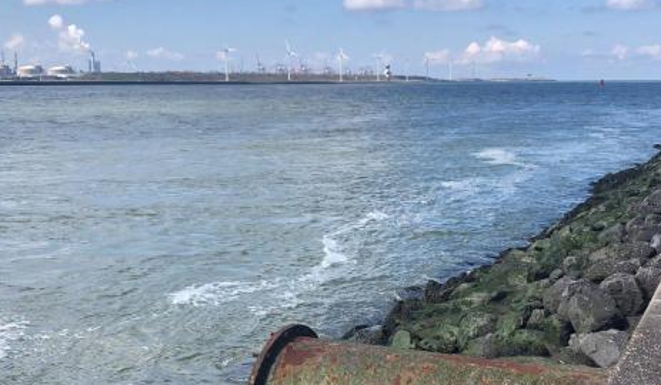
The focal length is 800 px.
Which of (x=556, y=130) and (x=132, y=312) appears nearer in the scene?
(x=132, y=312)

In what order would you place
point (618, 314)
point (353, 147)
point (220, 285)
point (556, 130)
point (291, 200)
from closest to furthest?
1. point (618, 314)
2. point (220, 285)
3. point (291, 200)
4. point (353, 147)
5. point (556, 130)

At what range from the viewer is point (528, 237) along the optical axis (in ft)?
49.8

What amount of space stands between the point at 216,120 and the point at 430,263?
147 feet

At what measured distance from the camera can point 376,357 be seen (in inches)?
165

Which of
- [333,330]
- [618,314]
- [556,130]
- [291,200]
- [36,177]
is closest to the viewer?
[618,314]

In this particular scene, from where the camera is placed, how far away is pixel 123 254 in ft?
42.6

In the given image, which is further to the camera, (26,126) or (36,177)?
(26,126)

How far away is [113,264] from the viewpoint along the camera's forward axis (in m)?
12.2

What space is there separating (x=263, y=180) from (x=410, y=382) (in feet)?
61.2

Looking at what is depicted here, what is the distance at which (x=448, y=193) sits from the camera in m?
20.3

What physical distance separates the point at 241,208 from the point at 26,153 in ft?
59.1

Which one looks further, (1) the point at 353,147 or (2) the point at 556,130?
(2) the point at 556,130

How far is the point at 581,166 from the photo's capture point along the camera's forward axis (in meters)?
28.0

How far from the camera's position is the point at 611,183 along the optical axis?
846 inches

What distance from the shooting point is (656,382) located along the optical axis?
369 cm

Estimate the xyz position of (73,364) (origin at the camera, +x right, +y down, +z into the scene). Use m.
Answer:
(-2.60, 1.74, 8.21)

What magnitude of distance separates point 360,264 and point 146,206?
7100 mm

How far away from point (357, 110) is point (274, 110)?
7.90 m

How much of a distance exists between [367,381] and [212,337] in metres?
5.13

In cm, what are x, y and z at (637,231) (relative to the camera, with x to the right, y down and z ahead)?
(360, 46, 930)

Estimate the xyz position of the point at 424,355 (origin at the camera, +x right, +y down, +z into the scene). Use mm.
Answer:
(493, 854, 4177)

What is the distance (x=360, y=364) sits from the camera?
4168 mm
